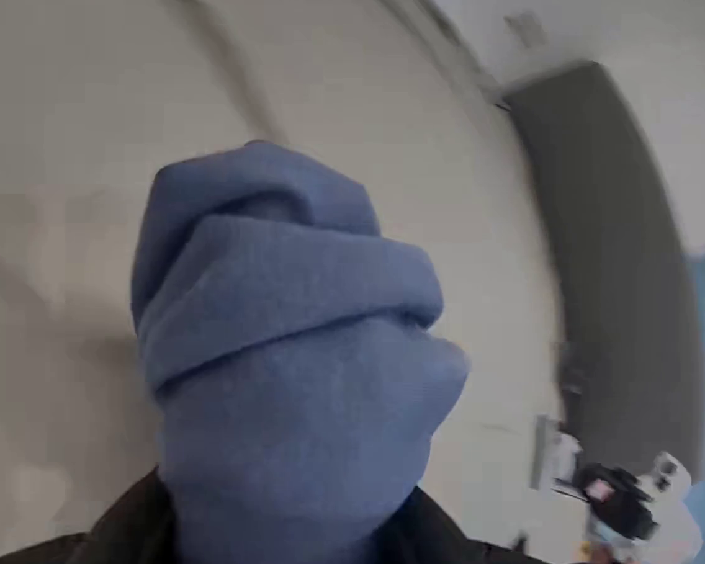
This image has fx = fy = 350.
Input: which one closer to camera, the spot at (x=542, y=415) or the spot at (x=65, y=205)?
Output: the spot at (x=65, y=205)
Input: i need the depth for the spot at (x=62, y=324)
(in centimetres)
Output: 11.9 cm
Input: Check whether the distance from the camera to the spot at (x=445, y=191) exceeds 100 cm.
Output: no
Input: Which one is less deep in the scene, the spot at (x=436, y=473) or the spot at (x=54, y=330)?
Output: the spot at (x=54, y=330)
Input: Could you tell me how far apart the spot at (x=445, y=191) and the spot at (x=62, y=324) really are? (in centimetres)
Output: 45.3 cm
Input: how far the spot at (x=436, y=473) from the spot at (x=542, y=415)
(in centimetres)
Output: 53.6 cm
